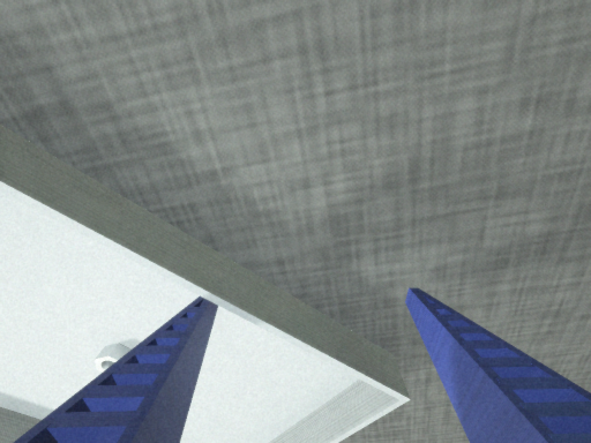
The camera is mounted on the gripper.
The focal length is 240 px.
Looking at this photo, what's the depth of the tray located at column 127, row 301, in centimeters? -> It's roughly 12.7 centimeters from the lens.
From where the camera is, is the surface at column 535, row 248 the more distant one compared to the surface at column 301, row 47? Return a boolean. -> true
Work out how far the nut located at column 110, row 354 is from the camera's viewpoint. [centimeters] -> I'd estimate 13.4 centimeters.
